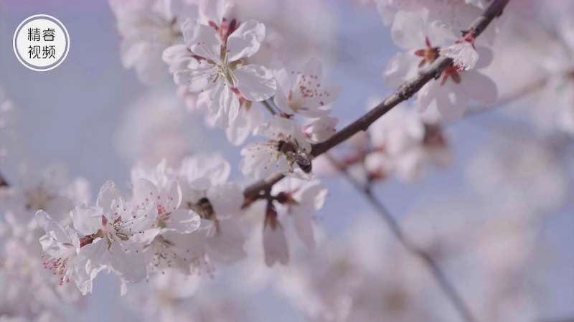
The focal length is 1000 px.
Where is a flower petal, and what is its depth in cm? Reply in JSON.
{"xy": [255, 82], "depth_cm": 31.2}
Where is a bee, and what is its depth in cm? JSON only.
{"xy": [295, 155], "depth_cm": 30.8}
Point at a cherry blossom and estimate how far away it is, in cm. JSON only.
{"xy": [222, 68], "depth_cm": 31.8}
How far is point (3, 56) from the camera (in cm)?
37.6
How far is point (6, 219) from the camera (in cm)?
35.6
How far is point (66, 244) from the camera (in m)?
0.298
